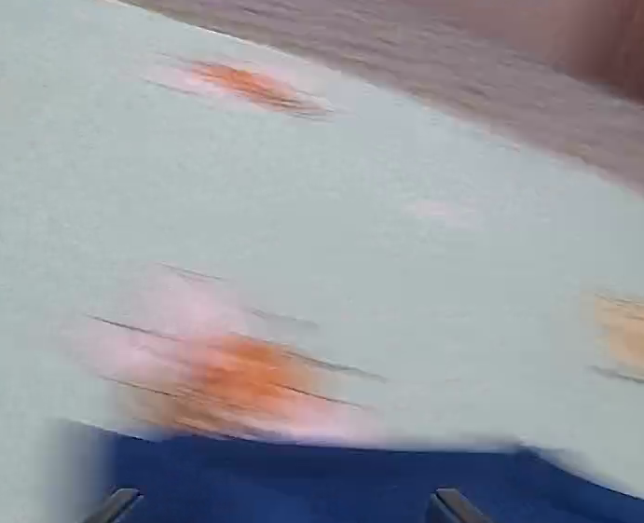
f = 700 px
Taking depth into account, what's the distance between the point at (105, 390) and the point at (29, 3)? 0.571 meters
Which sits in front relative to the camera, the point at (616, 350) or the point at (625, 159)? the point at (616, 350)
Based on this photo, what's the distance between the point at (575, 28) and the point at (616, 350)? 2.114 meters
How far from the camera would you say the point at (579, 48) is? 2.257 meters
